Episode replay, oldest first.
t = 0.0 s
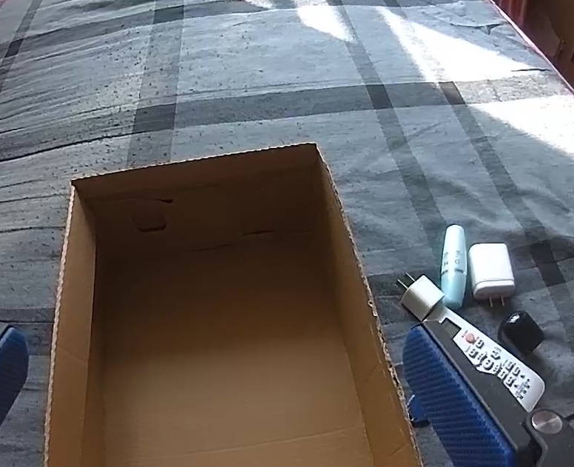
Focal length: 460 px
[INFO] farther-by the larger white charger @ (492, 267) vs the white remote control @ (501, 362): 5.6 centimetres.
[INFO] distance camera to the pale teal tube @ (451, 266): 42.5 centimetres.
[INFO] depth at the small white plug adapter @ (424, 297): 40.2 centimetres.
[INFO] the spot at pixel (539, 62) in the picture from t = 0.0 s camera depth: 65.7 centimetres.
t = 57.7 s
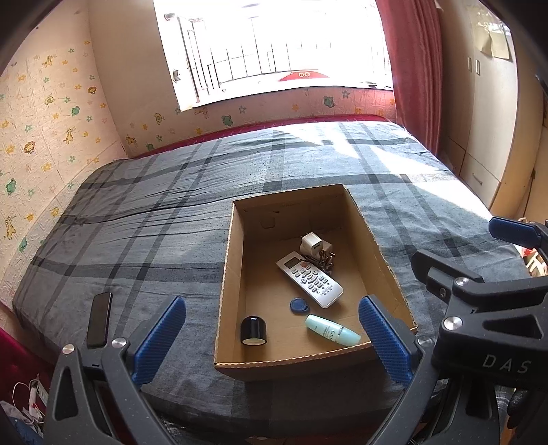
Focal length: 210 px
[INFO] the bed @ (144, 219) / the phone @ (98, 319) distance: 38.0 centimetres.
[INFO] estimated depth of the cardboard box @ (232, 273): 29.2 centimetres.
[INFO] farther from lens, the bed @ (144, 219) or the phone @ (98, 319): The bed.
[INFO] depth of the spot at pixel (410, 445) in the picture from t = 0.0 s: 25.3 centimetres.
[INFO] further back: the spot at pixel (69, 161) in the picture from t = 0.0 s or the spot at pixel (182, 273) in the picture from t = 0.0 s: The spot at pixel (69, 161) in the picture from t = 0.0 s.
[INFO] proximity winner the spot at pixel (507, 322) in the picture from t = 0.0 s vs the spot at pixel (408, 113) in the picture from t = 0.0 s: The spot at pixel (507, 322) in the picture from t = 0.0 s.
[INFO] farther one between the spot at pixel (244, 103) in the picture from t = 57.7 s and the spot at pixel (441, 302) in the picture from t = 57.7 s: The spot at pixel (244, 103) in the picture from t = 57.7 s.
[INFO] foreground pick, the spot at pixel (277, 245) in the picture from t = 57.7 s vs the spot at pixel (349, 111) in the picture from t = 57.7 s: The spot at pixel (277, 245) in the picture from t = 57.7 s.
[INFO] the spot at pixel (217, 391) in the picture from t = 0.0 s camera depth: 36.4 centimetres.
